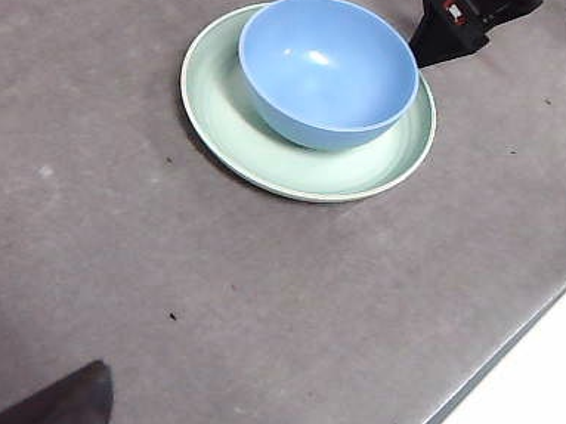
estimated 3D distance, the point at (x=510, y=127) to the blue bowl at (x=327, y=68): 17.1 cm.
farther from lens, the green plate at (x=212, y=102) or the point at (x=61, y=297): The green plate at (x=212, y=102).
